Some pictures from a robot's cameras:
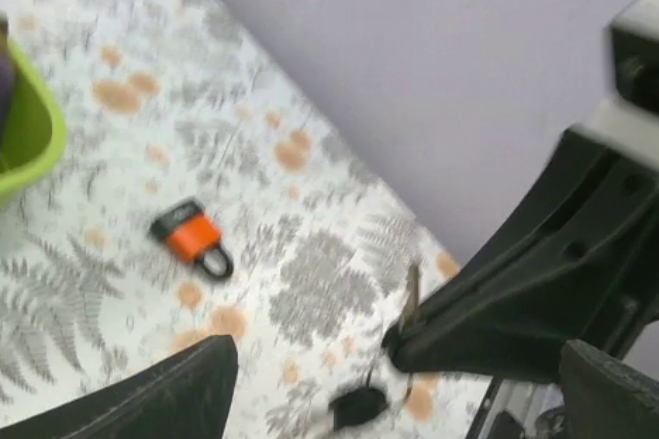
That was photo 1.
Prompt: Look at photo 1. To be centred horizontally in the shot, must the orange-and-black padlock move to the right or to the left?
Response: right

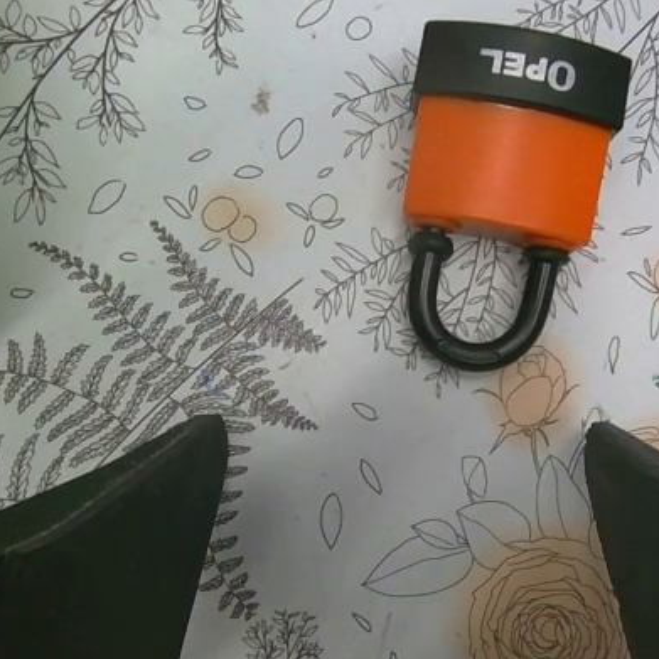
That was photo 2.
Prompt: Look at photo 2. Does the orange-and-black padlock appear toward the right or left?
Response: right

